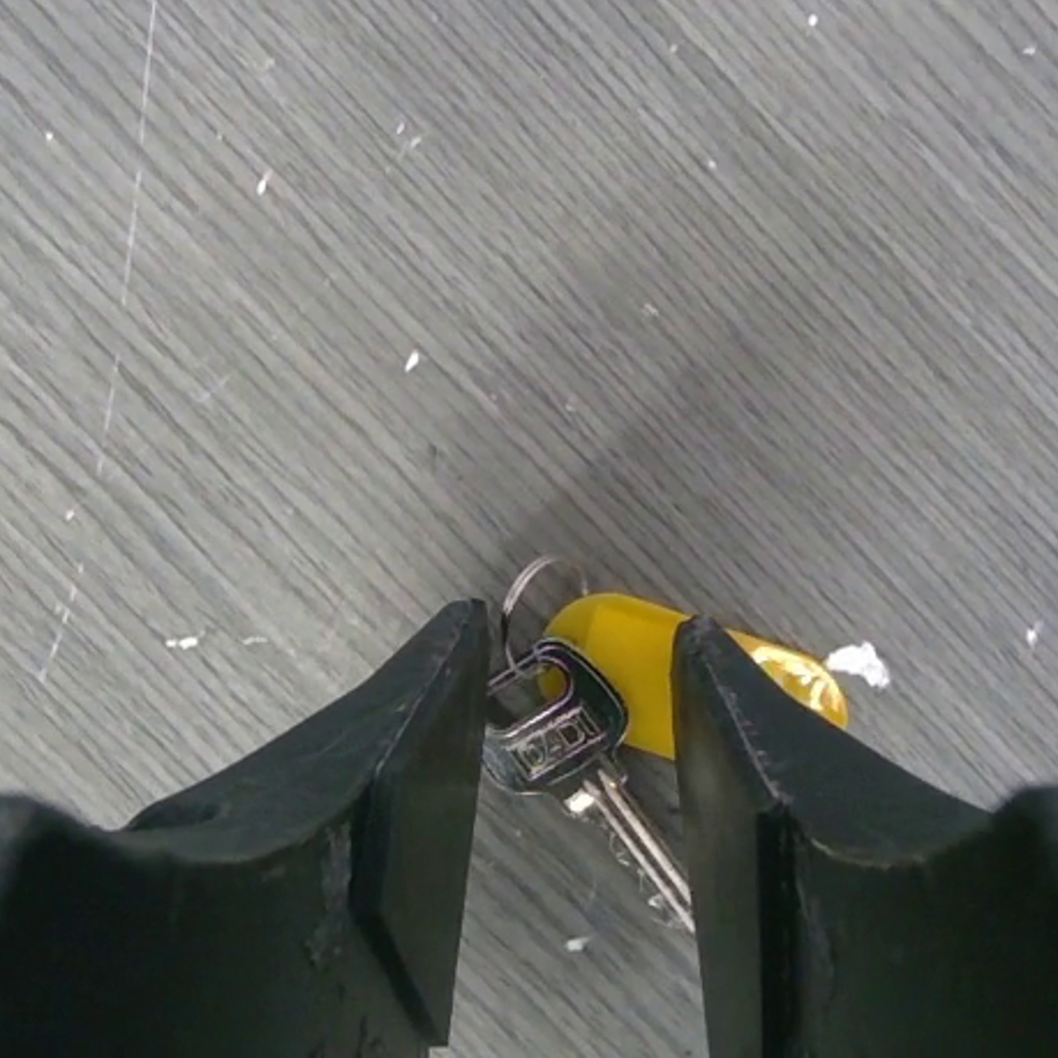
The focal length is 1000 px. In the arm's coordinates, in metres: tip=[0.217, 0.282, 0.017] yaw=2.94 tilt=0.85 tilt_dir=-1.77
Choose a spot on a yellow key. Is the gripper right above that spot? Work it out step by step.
Yellow key: at (627, 645)
Going straight down, the gripper lands at: (575, 635)
Gap right in the picture ≈ 0.008 m
Gap up in the picture ≈ -0.001 m
Picture right, in the arm's axes = (cos(yaw), sin(yaw)) = (cos(2.94), sin(2.94)) = (-0.980, 0.200)
Picture up, in the arm's axes = (-sin(yaw), cos(yaw)) = (-0.200, -0.980)
Move = gap right * picture right + gap up * picture up = 0.008 * (-0.980, 0.200) + (-0.001) * (-0.200, -0.980) = (-0.008, 0.003) m
Target = tip + move = (0.217, 0.282) + (-0.008, 0.003) = (0.209, 0.285) m
Distance to move = sqrt((-0.008)^2 + 0.003^2) = 0.009 m
Lined up (within 0.02 m)? 0.009 < 0.02, so yes
